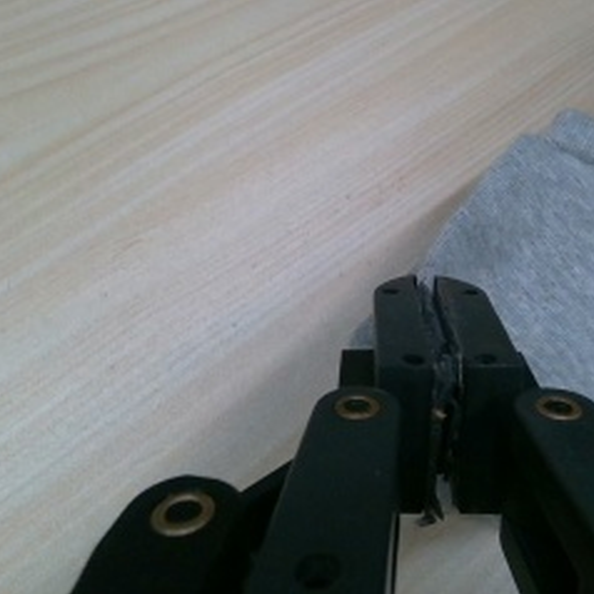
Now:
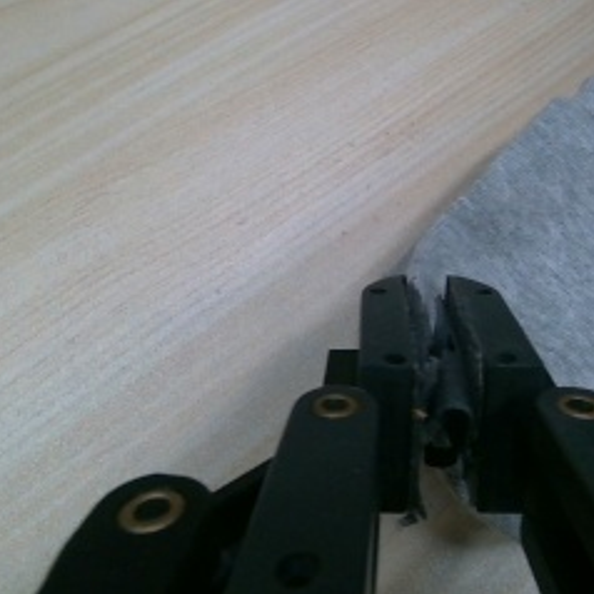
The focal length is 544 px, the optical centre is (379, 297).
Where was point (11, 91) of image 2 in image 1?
[59, 152]
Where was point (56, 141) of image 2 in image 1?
[97, 195]
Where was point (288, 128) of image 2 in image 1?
[294, 183]
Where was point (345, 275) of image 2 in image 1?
[342, 311]
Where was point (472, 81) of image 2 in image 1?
[455, 139]
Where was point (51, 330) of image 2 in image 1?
[95, 358]
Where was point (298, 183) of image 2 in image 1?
[302, 231]
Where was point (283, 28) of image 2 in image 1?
[290, 94]
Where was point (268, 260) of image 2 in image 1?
[277, 298]
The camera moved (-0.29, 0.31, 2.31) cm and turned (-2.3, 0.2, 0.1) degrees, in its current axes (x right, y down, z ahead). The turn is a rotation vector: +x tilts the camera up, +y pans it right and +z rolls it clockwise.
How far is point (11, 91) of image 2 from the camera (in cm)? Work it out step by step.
In image 1: (59, 152)
Lens distortion: small
With the camera's turn undone = (59, 152) rotated by (2.3, -0.2, -0.1) degrees = (52, 129)
Disparity in x = 52 - 11 = 41 px
Pixels from centre = 52 - 379 = -327 px
Depth = (focal length * move right - pixels from centre * move ahead) / disparity = (544 * (-0.29) - (-327) * 2.31) / 41 = (-157.76 - (-755.37)) / 41 = 597.61 / 41 = 14.6 cm
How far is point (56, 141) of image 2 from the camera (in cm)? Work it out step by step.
In image 1: (97, 195)
Lens distortion: small
With the camera's turn undone = (97, 195) rotated by (2.3, -0.2, -0.1) degrees = (92, 173)
Disparity in x = 92 - 56 = 36 px
Pixels from centre = 92 - 379 = -287 px
Depth = (focal length * move right - pixels from centre * move ahead) / disparity = (544 * (-0.29) - (-287) * 2.31) / 36 = (-157.76 - (-662.97)) / 36 = 505.21 / 36 = 14.0 cm
